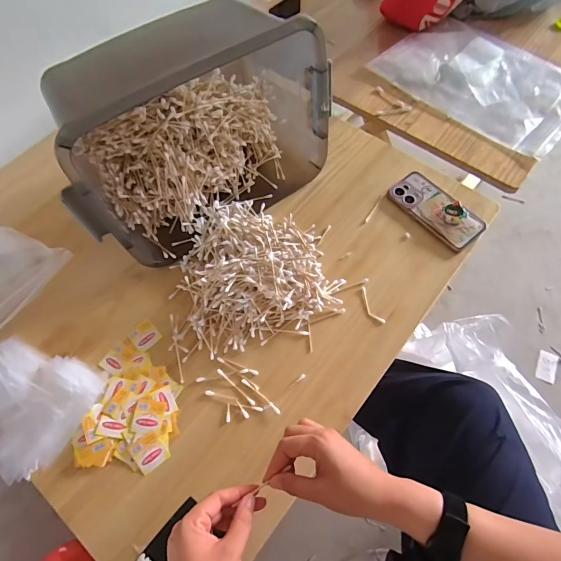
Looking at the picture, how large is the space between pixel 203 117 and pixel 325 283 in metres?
0.304

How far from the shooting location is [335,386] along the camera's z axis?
0.489 meters

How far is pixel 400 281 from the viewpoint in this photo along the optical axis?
0.566 metres

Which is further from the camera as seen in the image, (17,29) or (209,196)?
(17,29)

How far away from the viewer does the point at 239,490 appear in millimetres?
367

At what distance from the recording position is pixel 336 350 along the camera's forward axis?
514 millimetres

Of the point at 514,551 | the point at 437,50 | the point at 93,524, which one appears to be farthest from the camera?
the point at 437,50

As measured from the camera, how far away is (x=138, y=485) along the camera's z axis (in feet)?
1.492

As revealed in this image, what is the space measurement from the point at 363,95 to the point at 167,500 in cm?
81.6

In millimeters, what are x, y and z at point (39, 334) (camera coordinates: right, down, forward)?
(-379, 87, 578)

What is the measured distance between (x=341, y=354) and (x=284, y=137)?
0.409 m

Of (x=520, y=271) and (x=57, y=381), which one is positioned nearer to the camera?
(x=57, y=381)

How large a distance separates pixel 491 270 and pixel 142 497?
1150 millimetres

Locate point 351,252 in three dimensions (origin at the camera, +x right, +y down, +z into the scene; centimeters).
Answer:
(11.9, -4.5, 59.1)

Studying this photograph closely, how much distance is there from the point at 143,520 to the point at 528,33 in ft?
4.041

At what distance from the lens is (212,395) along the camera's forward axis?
0.500 meters

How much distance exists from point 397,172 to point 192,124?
1.199 feet

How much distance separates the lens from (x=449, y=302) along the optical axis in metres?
1.141

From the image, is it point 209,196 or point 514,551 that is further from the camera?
point 209,196

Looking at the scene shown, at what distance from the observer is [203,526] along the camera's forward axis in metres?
0.331

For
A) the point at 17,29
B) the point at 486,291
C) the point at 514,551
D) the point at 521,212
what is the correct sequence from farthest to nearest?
the point at 521,212
the point at 486,291
the point at 17,29
the point at 514,551

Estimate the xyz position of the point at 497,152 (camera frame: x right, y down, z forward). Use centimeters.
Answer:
(42.1, -24.7, 69.3)

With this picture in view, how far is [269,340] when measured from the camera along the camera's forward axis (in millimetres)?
527
